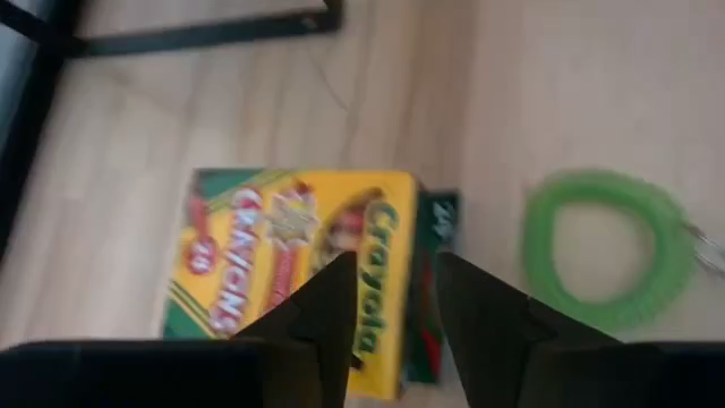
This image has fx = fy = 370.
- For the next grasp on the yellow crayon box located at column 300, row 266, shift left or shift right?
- Left
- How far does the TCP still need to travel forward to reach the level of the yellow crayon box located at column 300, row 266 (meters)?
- Roughly 0.017 m
